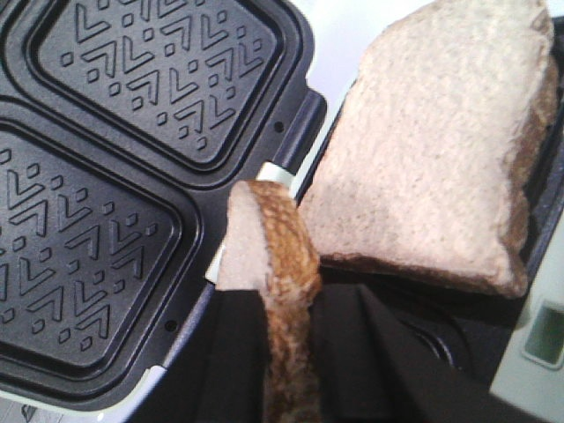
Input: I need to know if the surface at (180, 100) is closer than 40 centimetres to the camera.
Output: Yes
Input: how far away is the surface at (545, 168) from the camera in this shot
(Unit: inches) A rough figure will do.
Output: Looks like 6 inches.
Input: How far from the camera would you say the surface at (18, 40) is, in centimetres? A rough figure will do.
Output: Looks like 21 centimetres.
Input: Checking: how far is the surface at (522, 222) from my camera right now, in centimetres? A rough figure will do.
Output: Somewhere near 14 centimetres.
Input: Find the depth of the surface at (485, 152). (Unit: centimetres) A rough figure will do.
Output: Somewhere near 15 centimetres.
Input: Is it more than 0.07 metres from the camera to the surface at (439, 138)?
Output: Yes
